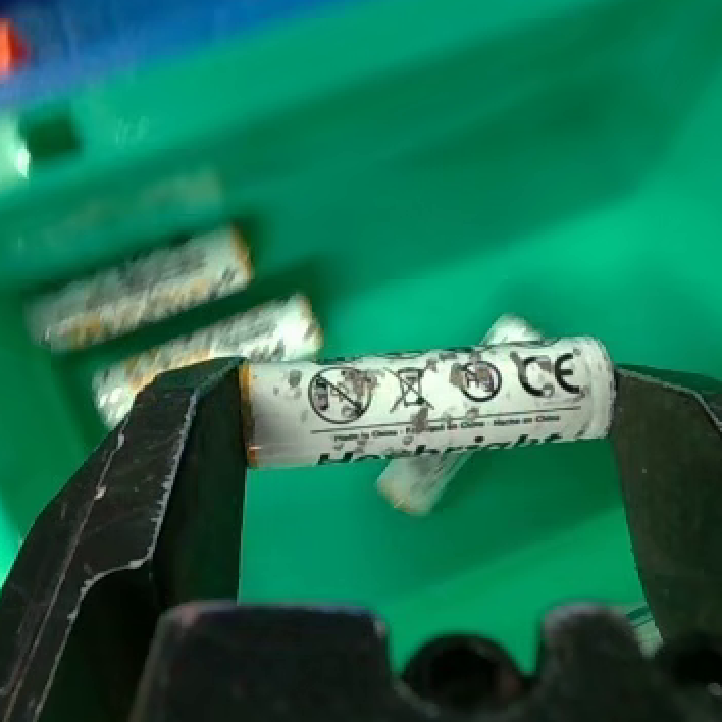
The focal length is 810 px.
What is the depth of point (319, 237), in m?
0.162
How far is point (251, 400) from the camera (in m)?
0.108
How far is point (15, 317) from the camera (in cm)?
14.0
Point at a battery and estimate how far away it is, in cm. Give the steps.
Pixel: (431, 408)
Endpoints: (245, 417), (615, 389)
Apparent size = sqrt((615 - 245)^2 + (417 - 389)^2) = 371 px
Real size: about 5.0 cm
Distance from the camera = focal length * real size / apparent size = 810 * 5.0 / 371 = 10.9 cm
